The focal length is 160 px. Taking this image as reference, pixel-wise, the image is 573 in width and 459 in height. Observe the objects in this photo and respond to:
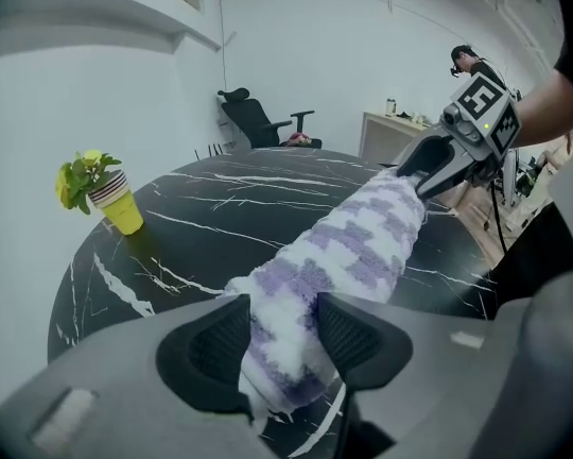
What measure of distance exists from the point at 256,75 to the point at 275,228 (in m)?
1.826

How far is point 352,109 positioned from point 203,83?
1.554m

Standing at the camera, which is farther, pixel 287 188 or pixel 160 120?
pixel 160 120

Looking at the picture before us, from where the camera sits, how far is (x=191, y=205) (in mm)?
280

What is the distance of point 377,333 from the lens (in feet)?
0.168

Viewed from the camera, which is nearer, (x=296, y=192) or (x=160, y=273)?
(x=160, y=273)

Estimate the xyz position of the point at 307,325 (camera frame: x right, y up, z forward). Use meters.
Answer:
(0.014, -0.064, 0.099)

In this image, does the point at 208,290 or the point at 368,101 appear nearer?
the point at 208,290

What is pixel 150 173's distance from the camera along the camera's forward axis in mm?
671

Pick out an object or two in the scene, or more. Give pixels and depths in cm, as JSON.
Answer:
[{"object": "towel", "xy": [305, 301], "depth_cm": 10.4}]

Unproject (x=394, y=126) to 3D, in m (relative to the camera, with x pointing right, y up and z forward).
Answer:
(0.968, 0.888, 1.108)

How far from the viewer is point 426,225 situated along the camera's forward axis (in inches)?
8.89

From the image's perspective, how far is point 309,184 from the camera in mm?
324

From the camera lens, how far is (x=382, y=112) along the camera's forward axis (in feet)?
4.788

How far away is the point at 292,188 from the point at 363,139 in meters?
1.928

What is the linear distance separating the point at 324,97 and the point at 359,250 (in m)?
1.929

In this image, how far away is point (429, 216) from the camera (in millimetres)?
242

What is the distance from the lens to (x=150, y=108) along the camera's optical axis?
1.833 ft
